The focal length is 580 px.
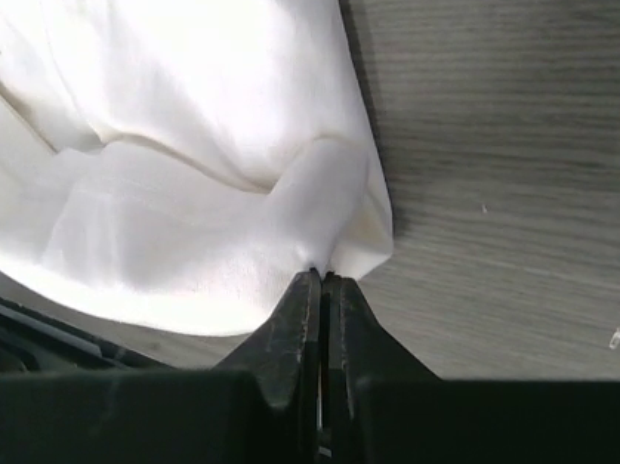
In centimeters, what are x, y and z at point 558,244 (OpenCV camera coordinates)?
(7.0, 0.4, 16.1)

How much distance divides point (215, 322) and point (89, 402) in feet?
0.517

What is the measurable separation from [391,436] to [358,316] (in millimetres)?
75

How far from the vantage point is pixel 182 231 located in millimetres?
205

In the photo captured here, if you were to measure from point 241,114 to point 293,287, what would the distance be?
0.260 ft

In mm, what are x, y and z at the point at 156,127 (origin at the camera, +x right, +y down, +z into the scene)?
(-57, -39, 215)

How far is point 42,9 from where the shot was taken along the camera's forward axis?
215 millimetres

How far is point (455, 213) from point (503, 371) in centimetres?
6.2

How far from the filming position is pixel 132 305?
0.205 m

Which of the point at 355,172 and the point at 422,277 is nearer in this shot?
the point at 355,172

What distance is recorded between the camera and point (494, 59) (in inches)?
5.67

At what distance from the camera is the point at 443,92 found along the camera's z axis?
6.17 inches

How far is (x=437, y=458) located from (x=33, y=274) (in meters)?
0.227

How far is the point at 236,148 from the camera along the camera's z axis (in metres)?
0.197

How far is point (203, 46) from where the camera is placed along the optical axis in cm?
18.1

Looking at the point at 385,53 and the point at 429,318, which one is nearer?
the point at 385,53

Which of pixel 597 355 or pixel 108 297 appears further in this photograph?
pixel 108 297

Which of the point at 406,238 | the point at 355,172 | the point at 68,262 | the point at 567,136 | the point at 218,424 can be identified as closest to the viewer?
the point at 218,424

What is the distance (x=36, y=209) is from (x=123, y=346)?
0.149 m

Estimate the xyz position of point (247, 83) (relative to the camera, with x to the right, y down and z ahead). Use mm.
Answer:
(-19, -46, 178)

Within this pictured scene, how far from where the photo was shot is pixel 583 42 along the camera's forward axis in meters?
0.130

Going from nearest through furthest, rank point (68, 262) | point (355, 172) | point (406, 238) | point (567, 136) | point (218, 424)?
point (218, 424)
point (567, 136)
point (355, 172)
point (406, 238)
point (68, 262)

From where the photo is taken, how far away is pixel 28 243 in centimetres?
23.6
